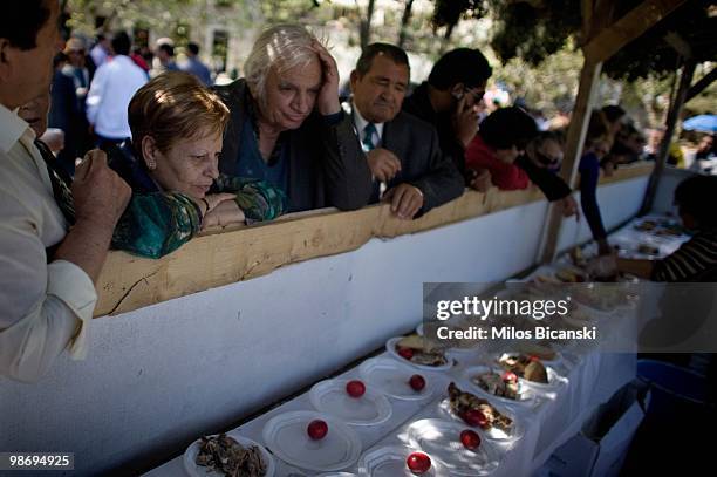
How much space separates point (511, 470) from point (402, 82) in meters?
1.43

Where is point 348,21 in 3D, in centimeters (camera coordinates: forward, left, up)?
(829, 15, 330)

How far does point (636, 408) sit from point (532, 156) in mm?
1699

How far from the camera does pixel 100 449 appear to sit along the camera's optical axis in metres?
1.35

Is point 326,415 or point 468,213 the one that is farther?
point 468,213

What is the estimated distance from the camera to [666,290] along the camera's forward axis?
10.0 feet

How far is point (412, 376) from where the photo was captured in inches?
76.7

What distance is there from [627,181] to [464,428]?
4860 millimetres

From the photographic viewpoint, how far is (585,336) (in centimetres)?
260

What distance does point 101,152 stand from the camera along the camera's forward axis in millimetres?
1074

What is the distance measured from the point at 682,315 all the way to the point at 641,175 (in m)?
3.76

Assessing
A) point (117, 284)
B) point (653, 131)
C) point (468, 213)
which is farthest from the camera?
point (653, 131)

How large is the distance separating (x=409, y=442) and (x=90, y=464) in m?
0.86

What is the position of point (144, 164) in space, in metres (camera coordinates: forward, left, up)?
(1.35, 0.53, 0.18)

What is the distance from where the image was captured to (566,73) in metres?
18.5

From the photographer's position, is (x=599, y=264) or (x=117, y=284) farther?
(x=599, y=264)

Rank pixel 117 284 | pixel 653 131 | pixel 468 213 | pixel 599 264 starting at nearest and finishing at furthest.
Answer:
pixel 117 284 < pixel 468 213 < pixel 599 264 < pixel 653 131

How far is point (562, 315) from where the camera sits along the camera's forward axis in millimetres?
2770

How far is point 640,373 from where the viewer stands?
3.23 meters

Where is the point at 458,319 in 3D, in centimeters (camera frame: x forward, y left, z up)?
(257, -47, -38)

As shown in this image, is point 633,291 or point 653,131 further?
point 653,131

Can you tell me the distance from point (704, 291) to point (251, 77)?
2568 mm

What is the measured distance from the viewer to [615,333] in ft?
9.14
